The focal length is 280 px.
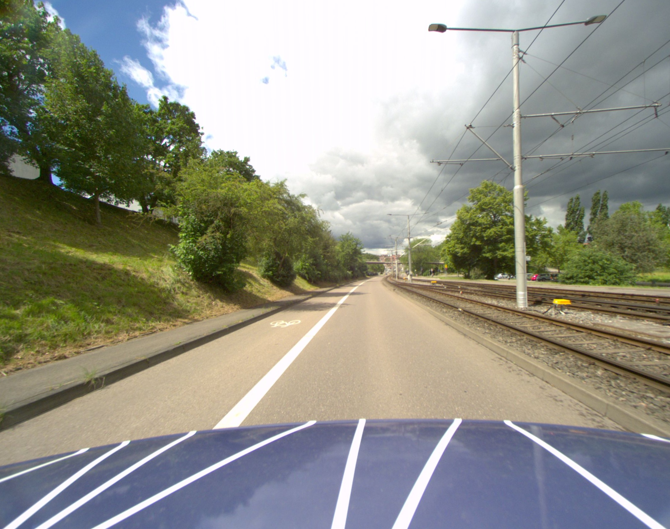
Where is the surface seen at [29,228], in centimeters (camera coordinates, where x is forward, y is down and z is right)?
(1264, -138, -1196)

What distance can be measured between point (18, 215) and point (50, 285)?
8.82 metres

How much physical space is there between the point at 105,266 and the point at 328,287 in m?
24.2

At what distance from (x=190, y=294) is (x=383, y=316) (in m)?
7.77

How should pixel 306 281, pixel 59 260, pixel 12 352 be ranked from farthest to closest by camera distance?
pixel 306 281
pixel 59 260
pixel 12 352

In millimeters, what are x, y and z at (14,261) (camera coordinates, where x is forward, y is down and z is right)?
(8179, -43, -8126)

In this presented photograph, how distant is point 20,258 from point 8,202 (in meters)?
9.08

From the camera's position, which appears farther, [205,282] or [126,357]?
[205,282]

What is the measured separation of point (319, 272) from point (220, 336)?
25.0m

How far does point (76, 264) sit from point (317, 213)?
14.3 m

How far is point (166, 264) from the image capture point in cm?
1464

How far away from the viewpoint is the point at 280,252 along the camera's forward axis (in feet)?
66.3

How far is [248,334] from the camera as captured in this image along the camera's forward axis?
28.5ft

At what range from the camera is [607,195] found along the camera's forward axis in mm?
70314

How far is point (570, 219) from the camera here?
237ft

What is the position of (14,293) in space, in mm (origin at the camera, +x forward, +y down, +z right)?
(6838, 652, -6824)

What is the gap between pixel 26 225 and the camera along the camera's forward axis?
12.8 m

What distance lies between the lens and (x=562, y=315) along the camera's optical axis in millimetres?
8278

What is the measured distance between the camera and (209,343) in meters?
7.31

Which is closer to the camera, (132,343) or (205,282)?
(132,343)

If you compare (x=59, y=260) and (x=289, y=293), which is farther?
(x=289, y=293)

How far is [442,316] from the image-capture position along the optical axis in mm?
9685

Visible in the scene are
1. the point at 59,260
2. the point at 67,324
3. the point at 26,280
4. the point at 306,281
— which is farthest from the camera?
the point at 306,281
